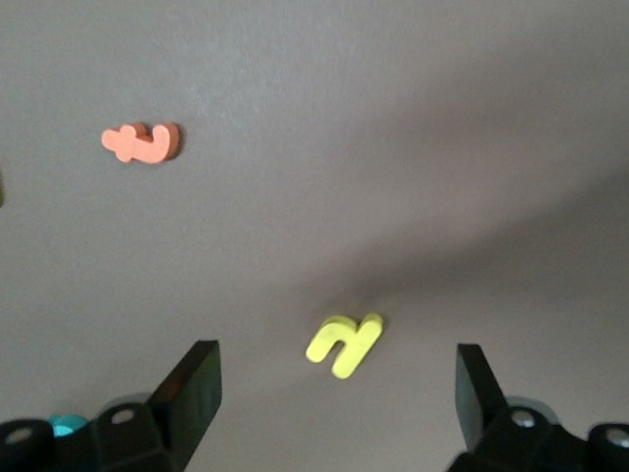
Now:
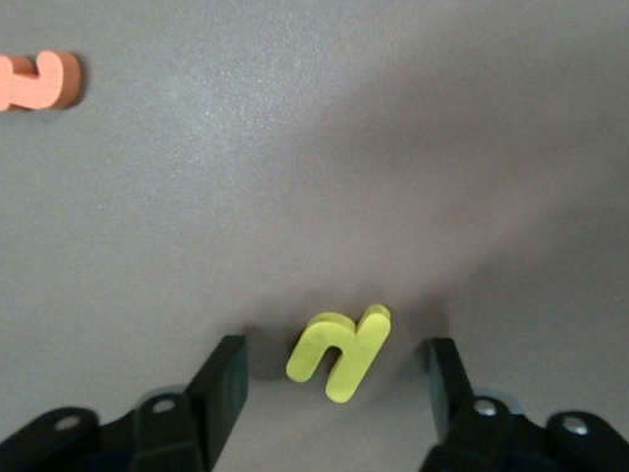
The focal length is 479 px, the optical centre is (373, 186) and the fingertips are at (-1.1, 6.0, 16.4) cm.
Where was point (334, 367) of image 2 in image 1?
[340, 353]
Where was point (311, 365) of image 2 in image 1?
[324, 351]
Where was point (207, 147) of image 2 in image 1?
[264, 173]
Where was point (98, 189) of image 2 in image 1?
[184, 216]
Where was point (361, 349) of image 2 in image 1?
[360, 343]
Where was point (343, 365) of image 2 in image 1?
[346, 352]
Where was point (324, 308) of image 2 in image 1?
[336, 312]
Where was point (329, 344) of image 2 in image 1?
[337, 338]
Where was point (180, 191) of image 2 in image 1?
[239, 209]
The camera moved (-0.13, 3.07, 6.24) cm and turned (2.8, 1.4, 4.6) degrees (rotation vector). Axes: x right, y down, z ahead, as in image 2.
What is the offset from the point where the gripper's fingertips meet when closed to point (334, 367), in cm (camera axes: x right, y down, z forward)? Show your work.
In image 1: (340, 353)
Lens distortion: small, but there's too little parallax to triangulate reliably
Depth ≈ 15.1 cm
Right of the camera = (x − centre x) × depth ÷ focal length = (334 − 373) × 15.1 ÷ 479 = -1.2 cm
Down from the camera = (y − centre y) × depth ÷ focal length = (367 − 186) × 15.1 ÷ 479 = 5.7 cm
Offset = (right, down, depth) − fingertips = (-1.2, 5.7, 15.1) − (-1.1, 6.0, 16.4) = (-0.1, -0.3, -1.3) cm
Between the fingers? yes
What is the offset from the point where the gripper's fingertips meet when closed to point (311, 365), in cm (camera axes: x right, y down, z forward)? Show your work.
In image 1: (324, 351)
Lens distortion: small
With the camera's turn undone = (324, 351) rotated by (-2.8, -1.4, -4.6) degrees = (326, 382)
Disparity in y = 382 − 365 = 17 px
Pixels from centre = 382 − 186 = 196 px
Depth = (focal length × move down − pixels from centre × move ahead) ÷ disparity = (479 × 3.07 − 196 × 6.24) ÷ 17 = (1470.53 − 1223.04) ÷ 17 = 247.49 ÷ 17 = 14.6 cm
Right of the camera = (x − centre x) × depth ÷ focal length = (311 − 373) × 14.6 ÷ 479 = -1.9 cm
Down from the camera = (y − centre y) × depth ÷ focal length = (365 − 186) × 14.6 ÷ 479 = 5.5 cm
Offset = (right, down, depth) − fingertips = (-1.9, 5.5, 14.6) − (-1.1, 6.0, 16.4) = (-0.8, -0.5, -1.8) cm
Between the fingers? yes
